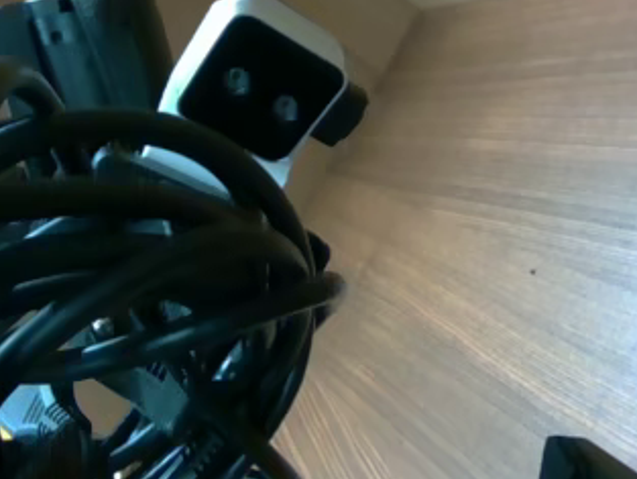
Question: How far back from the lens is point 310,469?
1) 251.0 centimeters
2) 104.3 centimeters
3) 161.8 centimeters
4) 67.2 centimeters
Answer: 4) 67.2 centimeters

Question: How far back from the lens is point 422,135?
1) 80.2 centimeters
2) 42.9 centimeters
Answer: 1) 80.2 centimeters

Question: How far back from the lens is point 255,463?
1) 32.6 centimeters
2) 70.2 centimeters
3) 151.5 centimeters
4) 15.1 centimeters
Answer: 4) 15.1 centimeters

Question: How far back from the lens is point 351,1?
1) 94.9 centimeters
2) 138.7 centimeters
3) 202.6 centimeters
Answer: 1) 94.9 centimeters

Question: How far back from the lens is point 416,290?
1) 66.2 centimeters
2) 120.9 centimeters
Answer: 1) 66.2 centimeters

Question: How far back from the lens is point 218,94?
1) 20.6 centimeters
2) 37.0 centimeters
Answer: 1) 20.6 centimeters

